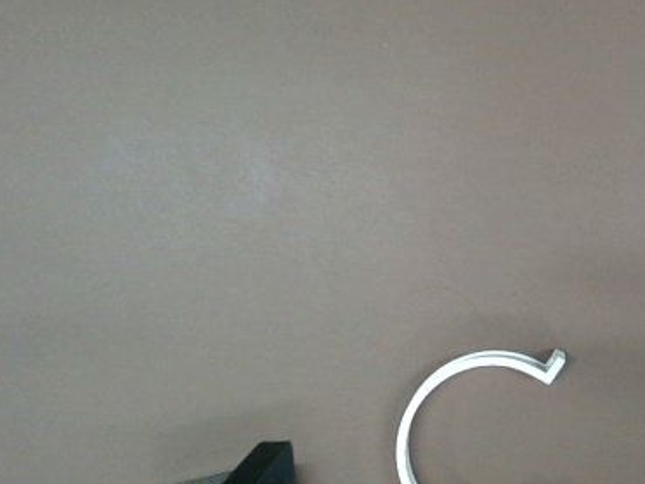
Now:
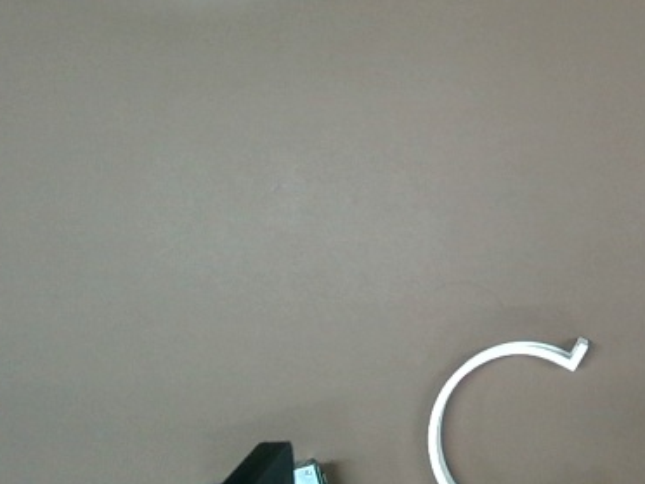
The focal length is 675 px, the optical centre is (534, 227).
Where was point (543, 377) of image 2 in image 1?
[517, 388]
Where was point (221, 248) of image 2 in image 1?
[179, 238]
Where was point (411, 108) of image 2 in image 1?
[393, 100]
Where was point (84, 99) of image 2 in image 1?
[25, 65]
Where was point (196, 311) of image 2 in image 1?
[150, 304]
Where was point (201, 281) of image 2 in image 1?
[157, 273]
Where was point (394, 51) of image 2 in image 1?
[377, 37]
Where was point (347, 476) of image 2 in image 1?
[309, 481]
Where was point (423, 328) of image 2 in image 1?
[395, 333]
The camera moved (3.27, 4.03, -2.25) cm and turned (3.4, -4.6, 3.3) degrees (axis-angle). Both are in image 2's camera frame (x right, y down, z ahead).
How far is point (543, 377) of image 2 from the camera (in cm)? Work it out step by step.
In image 1: (517, 388)
Lens distortion: small
With the camera's turn undone = (517, 388) rotated by (-3.4, 4.6, -3.3) degrees = (582, 430)
Shift in y = 430 - 377 = 53 px
Pixels from centre = 430 - 227 = 203 px
Depth = (focal length * move down - pixels from centre * move ahead) / shift = (675 * 4.03 - 203 * (-2.25)) / 53 = (2720.25 - (-456.75)) / 53 = 3177 / 53 = 59.9 cm
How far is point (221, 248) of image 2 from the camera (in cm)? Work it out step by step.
In image 1: (179, 238)
Lens distortion: small
With the camera's turn undone = (179, 238) rotated by (-3.4, 4.6, -3.3) degrees = (247, 295)
Shift in y = 295 - 248 = 47 px
Pixels from centre = 295 - 227 = 68 px
Depth = (focal length * move down - pixels from centre * move ahead) / shift = (675 * 4.03 - 68 * (-2.25)) / 47 = (2720.25 - (-153)) / 47 = 2873.25 / 47 = 61.1 cm
